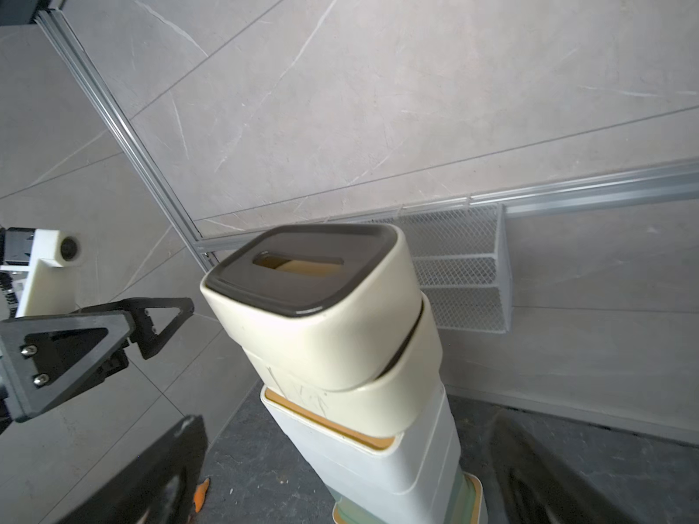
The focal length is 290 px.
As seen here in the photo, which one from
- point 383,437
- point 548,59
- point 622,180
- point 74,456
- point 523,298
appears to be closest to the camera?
point 383,437

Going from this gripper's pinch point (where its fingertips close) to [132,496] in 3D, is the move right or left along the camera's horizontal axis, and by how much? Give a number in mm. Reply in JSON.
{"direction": "left", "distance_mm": 49}

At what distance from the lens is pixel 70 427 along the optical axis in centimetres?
60.7

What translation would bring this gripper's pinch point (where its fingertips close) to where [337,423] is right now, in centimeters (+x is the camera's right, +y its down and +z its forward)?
(-1.3, 8.8, 17.5)

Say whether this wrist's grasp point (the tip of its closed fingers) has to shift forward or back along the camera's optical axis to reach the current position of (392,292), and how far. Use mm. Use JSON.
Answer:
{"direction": "forward", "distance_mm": 108}

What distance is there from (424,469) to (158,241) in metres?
0.77

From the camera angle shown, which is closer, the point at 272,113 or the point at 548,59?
the point at 548,59

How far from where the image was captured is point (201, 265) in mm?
841

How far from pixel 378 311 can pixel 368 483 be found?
19.5 centimetres

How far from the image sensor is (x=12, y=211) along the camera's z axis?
55.3cm

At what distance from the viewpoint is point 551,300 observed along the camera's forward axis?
0.46 metres

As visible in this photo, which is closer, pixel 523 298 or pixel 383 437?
pixel 383 437

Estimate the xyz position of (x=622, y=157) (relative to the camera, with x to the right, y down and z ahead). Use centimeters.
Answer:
(29.9, -10.6, 31.8)

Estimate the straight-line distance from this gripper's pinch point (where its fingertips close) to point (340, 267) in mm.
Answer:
129

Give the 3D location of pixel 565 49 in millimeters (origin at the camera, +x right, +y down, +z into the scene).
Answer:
(218, -199, 294)

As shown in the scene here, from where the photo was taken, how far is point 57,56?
612 millimetres

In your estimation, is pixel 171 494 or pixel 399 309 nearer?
pixel 171 494

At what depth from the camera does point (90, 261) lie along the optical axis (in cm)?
64.3

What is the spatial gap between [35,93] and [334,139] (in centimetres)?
61.8

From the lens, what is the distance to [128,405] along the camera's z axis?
0.69 m

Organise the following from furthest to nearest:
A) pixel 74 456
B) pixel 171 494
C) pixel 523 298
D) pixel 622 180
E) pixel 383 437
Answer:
pixel 74 456 > pixel 523 298 > pixel 622 180 > pixel 383 437 > pixel 171 494

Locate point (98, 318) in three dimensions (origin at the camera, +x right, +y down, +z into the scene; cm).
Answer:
(-18.1, 3.8, 21.4)

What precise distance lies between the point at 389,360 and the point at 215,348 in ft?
2.62

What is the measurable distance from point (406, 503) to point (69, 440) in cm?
71.8

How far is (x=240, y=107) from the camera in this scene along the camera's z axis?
0.52 metres

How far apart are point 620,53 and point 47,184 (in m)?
0.92

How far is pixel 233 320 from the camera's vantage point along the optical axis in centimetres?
23.8
